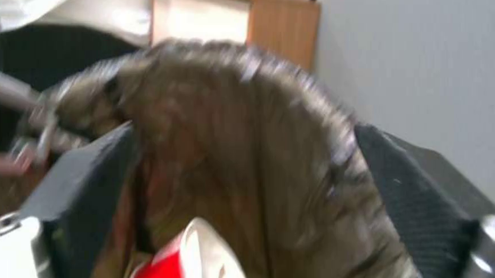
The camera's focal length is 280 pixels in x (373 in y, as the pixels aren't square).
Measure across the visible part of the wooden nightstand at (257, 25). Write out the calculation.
True span ≈ 51.3 cm
Edge pixels: (152, 9), (316, 35)
Apparent span = √((316 - 152)² + (35 - 9)²) = 166 px
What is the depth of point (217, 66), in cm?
22.6
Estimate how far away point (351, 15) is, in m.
0.796
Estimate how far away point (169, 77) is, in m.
0.237
